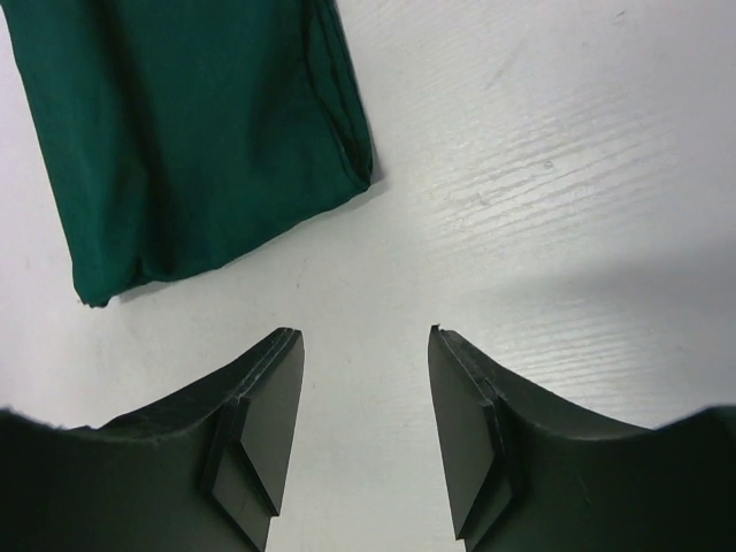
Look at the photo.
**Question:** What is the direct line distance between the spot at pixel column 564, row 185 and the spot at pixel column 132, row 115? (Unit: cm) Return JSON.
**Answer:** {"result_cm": 30.8}

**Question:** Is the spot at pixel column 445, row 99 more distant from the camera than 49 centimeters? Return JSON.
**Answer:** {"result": false}

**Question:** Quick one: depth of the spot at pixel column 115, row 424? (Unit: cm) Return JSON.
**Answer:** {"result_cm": 6.9}

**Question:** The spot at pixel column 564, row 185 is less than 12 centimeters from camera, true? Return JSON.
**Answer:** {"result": false}

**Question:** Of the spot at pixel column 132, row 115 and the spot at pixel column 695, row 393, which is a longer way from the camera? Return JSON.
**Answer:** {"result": "spot at pixel column 132, row 115"}

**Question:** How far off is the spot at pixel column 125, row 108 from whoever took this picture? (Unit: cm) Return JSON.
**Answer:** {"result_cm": 33.7}

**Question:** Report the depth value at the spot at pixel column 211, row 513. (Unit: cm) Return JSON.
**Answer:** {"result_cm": 6.7}

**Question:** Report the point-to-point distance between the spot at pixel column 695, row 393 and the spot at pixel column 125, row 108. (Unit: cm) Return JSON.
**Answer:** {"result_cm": 39.0}

